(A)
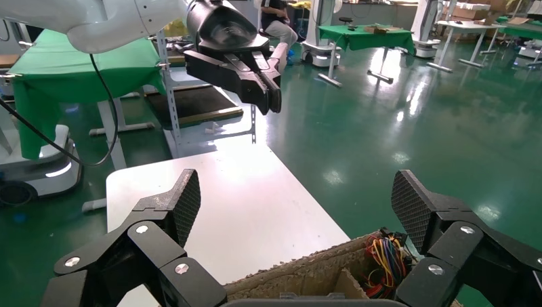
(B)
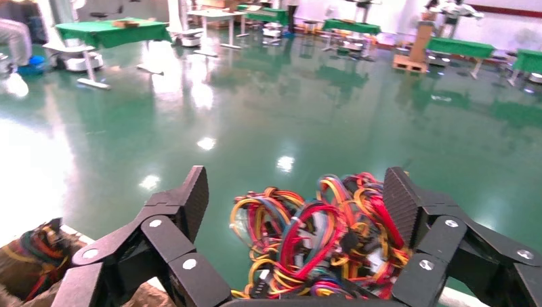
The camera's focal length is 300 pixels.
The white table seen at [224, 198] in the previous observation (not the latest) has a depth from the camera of 0.846 m.
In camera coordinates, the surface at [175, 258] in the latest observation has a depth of 0.084 m.
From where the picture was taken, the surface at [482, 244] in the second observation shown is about 0.094 m away.
